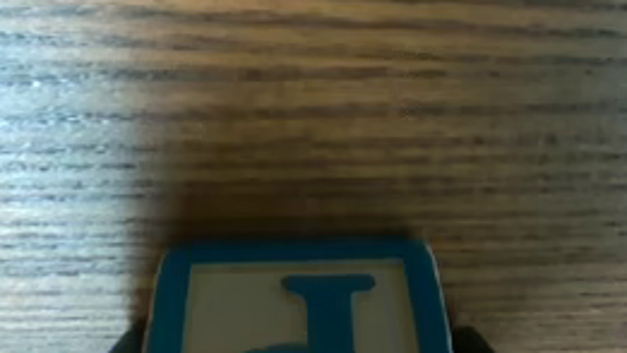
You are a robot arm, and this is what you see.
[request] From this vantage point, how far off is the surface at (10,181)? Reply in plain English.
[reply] The surface at (10,181) lies at roughly 0.081 meters from the camera.
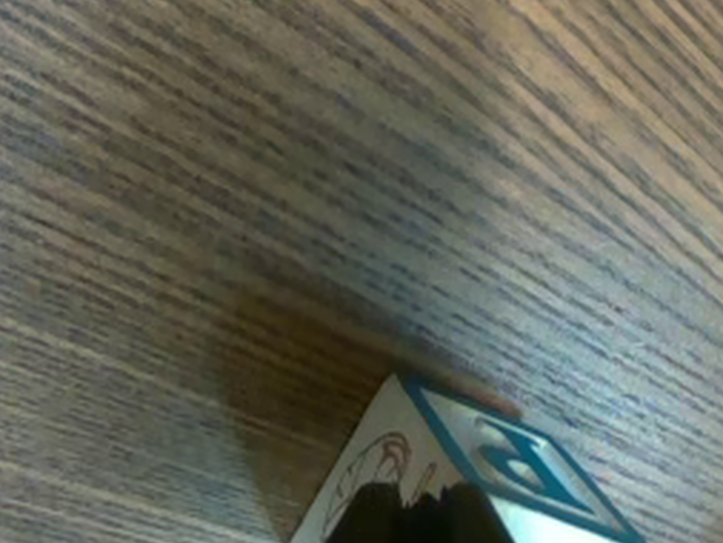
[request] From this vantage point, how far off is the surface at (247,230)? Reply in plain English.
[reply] The surface at (247,230) lies at roughly 0.112 meters from the camera.
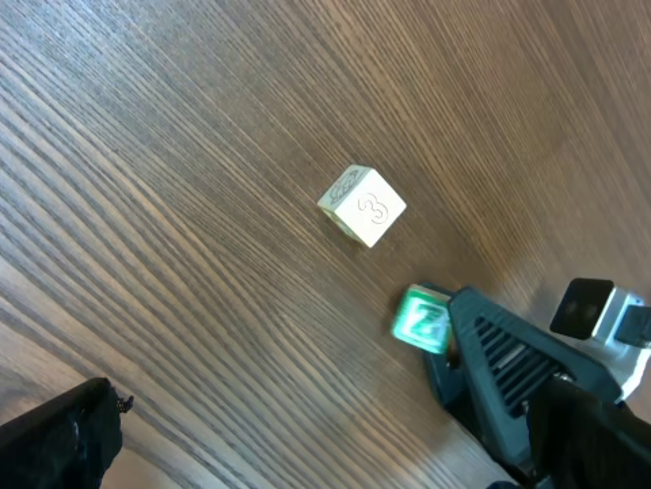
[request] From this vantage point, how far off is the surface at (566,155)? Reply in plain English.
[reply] The surface at (566,155) lies at roughly 0.303 meters from the camera.
